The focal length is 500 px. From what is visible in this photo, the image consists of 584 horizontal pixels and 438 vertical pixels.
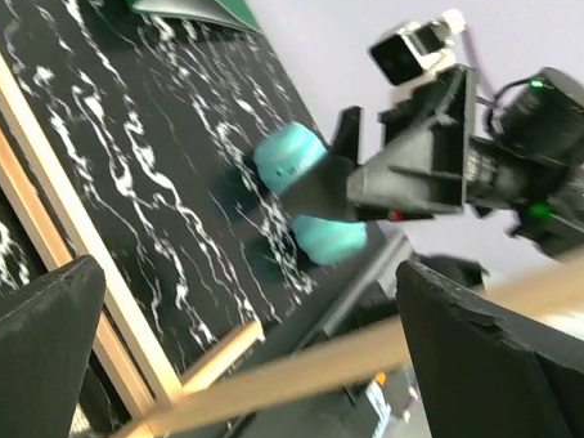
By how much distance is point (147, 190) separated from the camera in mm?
429

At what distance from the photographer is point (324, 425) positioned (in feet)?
1.585

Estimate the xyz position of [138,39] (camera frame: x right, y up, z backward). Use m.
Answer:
(-0.162, 0.189, -0.511)

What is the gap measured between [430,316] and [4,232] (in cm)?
28.3

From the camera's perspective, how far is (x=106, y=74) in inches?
17.67

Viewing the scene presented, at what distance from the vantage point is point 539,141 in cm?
37.7

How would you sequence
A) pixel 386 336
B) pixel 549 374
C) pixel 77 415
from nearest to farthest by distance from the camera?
pixel 549 374, pixel 386 336, pixel 77 415

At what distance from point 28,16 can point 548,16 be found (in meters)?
0.673

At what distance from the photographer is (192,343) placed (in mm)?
398

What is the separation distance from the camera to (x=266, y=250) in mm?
536

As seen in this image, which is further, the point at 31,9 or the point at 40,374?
the point at 31,9

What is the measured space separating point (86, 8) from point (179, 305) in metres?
0.301

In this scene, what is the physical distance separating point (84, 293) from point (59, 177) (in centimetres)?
20.7

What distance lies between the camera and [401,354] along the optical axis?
0.761 feet

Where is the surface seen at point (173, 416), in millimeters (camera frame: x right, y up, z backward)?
(-72, -119, -302)

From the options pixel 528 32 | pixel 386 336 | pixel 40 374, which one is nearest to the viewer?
pixel 40 374

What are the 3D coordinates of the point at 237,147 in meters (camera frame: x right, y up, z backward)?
(-0.064, 0.083, -0.577)

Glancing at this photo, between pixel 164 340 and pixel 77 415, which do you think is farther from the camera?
pixel 164 340

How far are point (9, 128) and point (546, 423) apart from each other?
1.096 ft

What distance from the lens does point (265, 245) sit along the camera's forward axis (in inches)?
21.15

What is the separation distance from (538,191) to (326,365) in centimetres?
26.3

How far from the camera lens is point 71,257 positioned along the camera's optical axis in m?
0.318

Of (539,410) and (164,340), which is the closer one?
(539,410)
